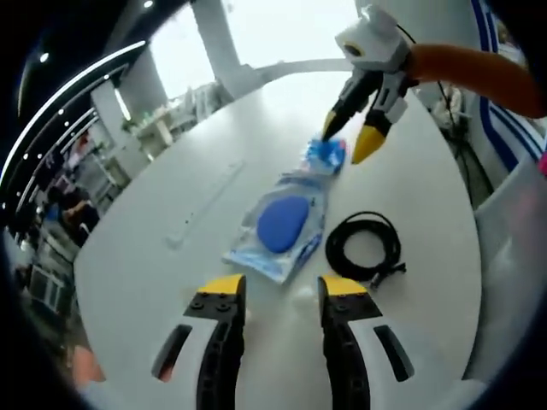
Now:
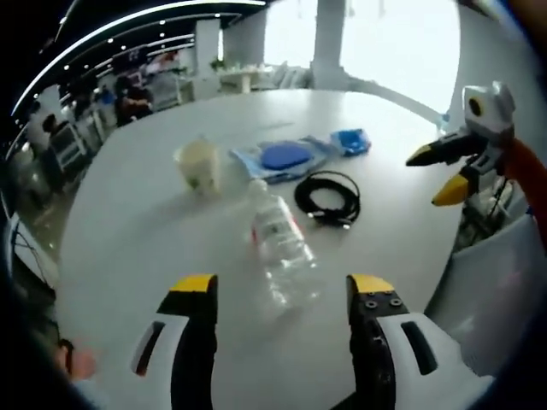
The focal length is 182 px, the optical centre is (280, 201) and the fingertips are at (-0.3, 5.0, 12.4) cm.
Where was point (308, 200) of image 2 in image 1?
[347, 261]
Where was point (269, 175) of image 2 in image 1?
[292, 264]
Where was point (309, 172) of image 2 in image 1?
[324, 226]
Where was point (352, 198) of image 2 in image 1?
[389, 235]
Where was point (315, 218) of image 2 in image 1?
[373, 285]
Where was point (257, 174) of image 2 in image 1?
[279, 273]
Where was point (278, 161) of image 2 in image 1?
[284, 235]
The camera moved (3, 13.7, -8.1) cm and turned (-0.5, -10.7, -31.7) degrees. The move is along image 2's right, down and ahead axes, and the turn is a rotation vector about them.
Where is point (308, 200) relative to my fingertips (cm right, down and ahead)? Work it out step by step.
Same point in image 1: (347, 261)
Lens distortion: too large to triangulate
Depth ≈ 28.9 cm
Right of the camera = (x − centre x) × depth ÷ focal length = (308 − 280) × 28.9 ÷ 182 = 4.4 cm
Down from the camera = (y − centre y) × depth ÷ focal length = (200 − 201) × 28.9 ÷ 182 = -0.2 cm
From the fingertips = (right, down, depth) − fingertips = (4.4, -0.2, 28.9) − (-0.3, 5.0, 12.4) = (4.7, -5.2, 16.5) cm
Between the fingers? no
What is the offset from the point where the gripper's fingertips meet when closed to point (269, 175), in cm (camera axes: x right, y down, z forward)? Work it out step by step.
Same point in image 1: (292, 264)
Lens distortion: small
Without the rotation = (292, 264) rotated by (0.5, 10.7, 31.7) degrees = (290, 269)
Parallax in y = 269 − 175 = 94 px
Pixels from centre = 269 − 201 = 68 px
Depth = (focal length × move down − pixels from centre × move ahead) ÷ parallax = (182 × 13.7 − 68 × (-8.1)) ÷ 94 = (2493.4 − (-550.8)) ÷ 94 = 3044.2 ÷ 94 = 32.4 cm
Right of the camera = (x − centre x) × depth ÷ focal length = (269 − 280) × 32.4 ÷ 182 = -2.0 cm
Down from the camera = (y − centre y) × depth ÷ focal length = (175 − 201) × 32.4 ÷ 182 = -4.6 cm
From the fingertips = (right, down, depth) − fingertips = (-2.0, -4.6, 32.4) − (-0.3, 5.0, 12.4) = (-1.7, -9.6, 20.0) cm
Between the fingers? no
